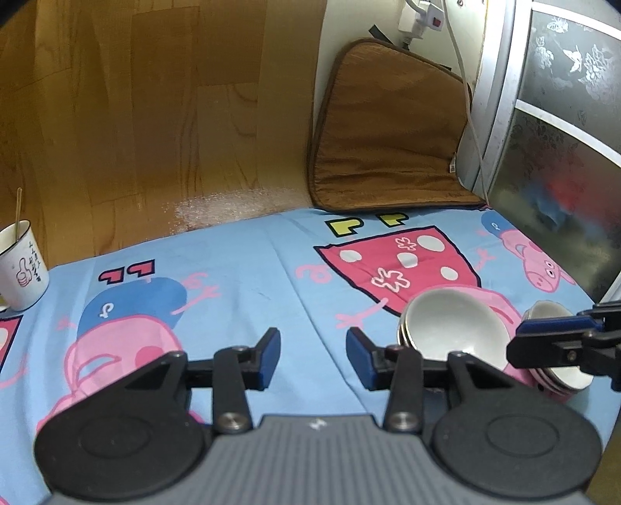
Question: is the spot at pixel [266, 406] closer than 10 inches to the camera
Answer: Yes.

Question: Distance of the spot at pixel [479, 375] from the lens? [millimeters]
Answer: About 81 millimeters.

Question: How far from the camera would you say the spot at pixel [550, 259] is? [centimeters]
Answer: About 40.3 centimeters.

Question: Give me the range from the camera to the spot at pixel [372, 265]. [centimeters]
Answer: About 34.0 centimeters.

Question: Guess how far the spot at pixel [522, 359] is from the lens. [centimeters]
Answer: About 11.5 centimeters.

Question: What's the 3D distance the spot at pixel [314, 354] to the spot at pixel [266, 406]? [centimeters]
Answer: About 6.3 centimeters.

